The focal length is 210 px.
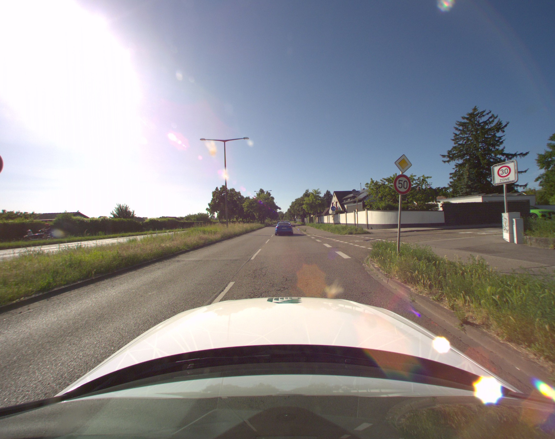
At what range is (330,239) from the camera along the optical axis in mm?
14489

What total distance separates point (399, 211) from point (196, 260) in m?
17.6

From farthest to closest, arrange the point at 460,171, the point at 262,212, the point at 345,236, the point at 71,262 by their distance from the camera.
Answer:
the point at 262,212 > the point at 460,171 > the point at 345,236 > the point at 71,262

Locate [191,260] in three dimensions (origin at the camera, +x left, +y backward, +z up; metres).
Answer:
(3.54, -8.16, -1.64)

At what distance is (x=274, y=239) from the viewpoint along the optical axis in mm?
17083

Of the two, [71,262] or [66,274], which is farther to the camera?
[71,262]

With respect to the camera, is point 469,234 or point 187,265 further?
point 469,234

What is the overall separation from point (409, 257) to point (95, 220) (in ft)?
131

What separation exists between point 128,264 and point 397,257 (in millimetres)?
8329

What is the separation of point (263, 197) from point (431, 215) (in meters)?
46.2

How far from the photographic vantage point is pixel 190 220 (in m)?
65.0

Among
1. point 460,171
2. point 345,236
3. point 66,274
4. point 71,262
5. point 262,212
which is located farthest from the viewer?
point 262,212

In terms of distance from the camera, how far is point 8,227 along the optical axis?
829 inches

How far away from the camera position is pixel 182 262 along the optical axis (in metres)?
7.98

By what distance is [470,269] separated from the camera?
14.8 ft

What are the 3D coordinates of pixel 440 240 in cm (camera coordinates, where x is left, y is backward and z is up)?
(-783, -1025, -106)

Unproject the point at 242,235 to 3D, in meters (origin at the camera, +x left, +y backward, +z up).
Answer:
(4.11, -22.20, -1.85)

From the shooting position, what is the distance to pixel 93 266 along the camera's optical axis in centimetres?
594

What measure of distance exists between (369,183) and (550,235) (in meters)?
16.6

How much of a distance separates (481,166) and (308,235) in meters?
42.1

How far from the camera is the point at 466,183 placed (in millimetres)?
38072

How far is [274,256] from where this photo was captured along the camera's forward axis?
27.7ft

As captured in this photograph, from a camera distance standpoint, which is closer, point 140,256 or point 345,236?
point 140,256
